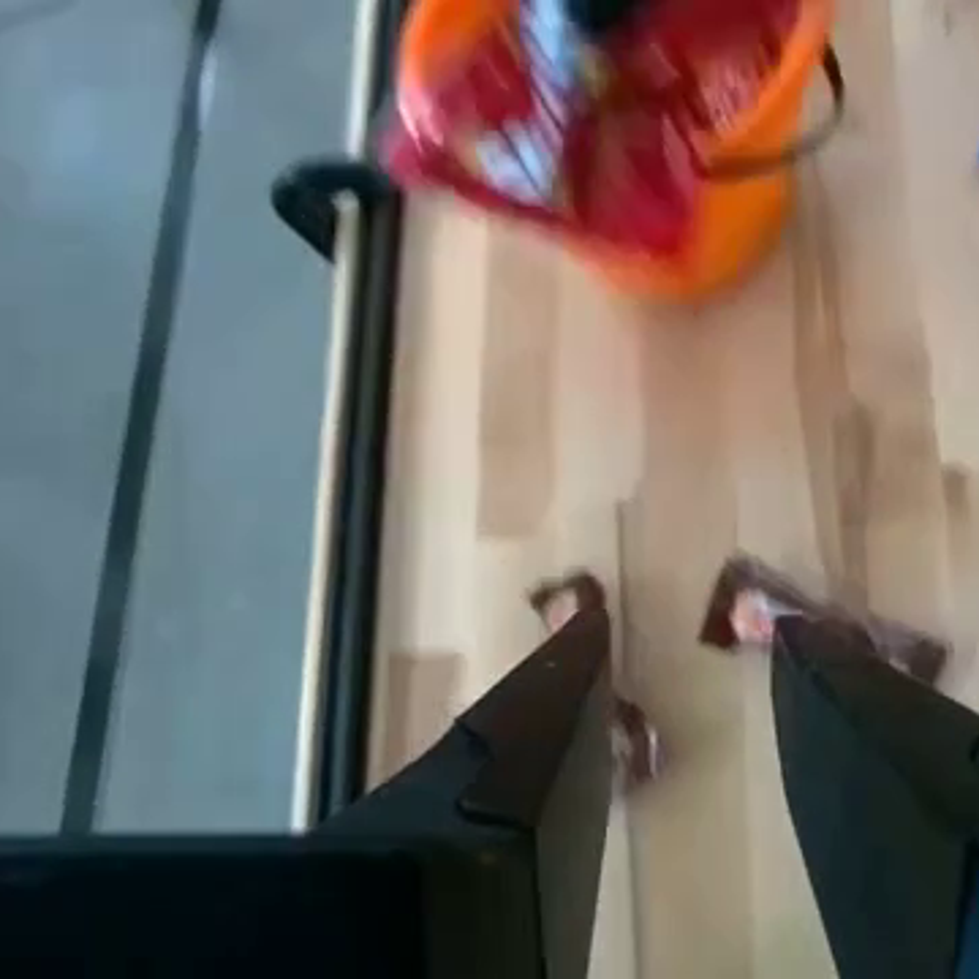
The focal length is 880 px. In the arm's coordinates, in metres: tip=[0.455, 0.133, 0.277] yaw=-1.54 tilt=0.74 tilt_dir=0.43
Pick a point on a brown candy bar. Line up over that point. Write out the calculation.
Brown candy bar: at (754, 596)
Going straight down, the gripper lands at: (874, 746)
Offset right in the picture ≈ -0.040 m
Offset up in the picture ≈ 0.059 m
Picture right, in the arm's axes = (cos(yaw), sin(yaw)) = (cos(-1.54), sin(-1.54)) = (0.031, -1.000)
Picture up, in the arm's axes = (-sin(yaw), cos(yaw)) = (1.000, 0.031)
Move = offset right * picture right + offset up * picture up = -0.040 * (0.031, -1.000) + 0.059 * (1.000, 0.031) = (0.058, 0.042) m
Target = tip + move = (0.455, 0.133) + (0.058, 0.042) = (0.513, 0.175) m
Length of the move = sqrt(0.058^2 + 0.042^2) = 0.072 m
Lined up before the move (within 0.02 m)? 0.072 >= 0.02, so no
